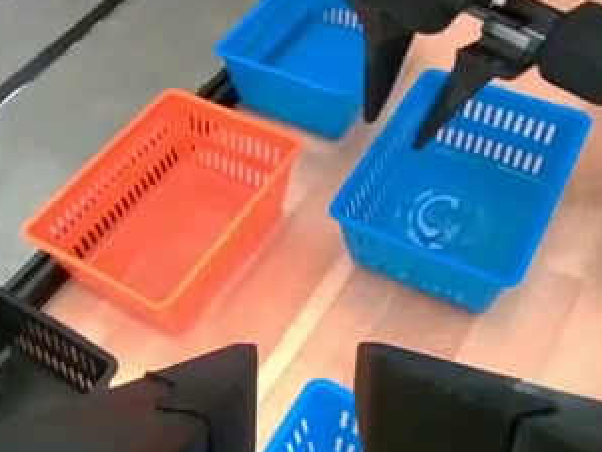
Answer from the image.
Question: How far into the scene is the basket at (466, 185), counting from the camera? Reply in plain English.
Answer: In camera coordinates, the basket at (466, 185) has a depth of 500 mm.

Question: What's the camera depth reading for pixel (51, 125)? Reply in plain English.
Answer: Pixel (51, 125) lies at roughly 1709 mm from the camera.

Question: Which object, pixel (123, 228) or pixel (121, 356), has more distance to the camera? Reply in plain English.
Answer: For pixel (123, 228) versus pixel (121, 356), the deeper object is pixel (123, 228).

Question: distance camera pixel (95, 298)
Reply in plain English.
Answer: Judging by eye, pixel (95, 298) is 447 mm from the camera.

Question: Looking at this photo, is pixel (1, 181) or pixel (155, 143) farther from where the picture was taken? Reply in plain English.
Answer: Between pixel (1, 181) and pixel (155, 143), the object deeper in the scene is pixel (1, 181).

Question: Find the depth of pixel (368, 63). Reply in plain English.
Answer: Seen from the camera, pixel (368, 63) lies at a depth of 382 mm.

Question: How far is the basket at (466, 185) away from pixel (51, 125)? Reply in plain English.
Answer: From the basket at (466, 185) to pixel (51, 125) it is 1467 mm.

